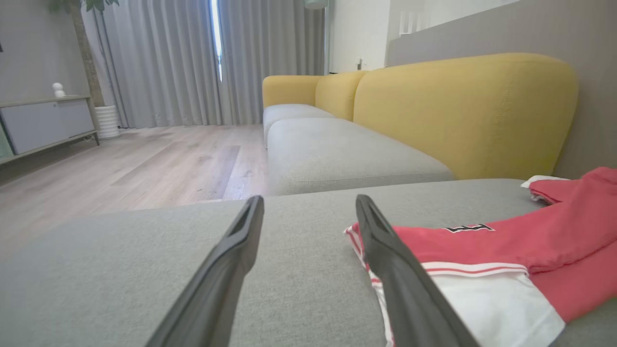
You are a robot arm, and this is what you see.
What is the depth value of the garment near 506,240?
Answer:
Close to 26.5 centimetres.
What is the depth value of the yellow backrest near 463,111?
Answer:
Close to 72.5 centimetres.
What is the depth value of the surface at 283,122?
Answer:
Close to 142.2 centimetres.
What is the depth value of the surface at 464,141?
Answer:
Close to 72.3 centimetres.
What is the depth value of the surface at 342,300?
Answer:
Close to 22.3 centimetres.
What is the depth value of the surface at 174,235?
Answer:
Close to 32.3 centimetres.
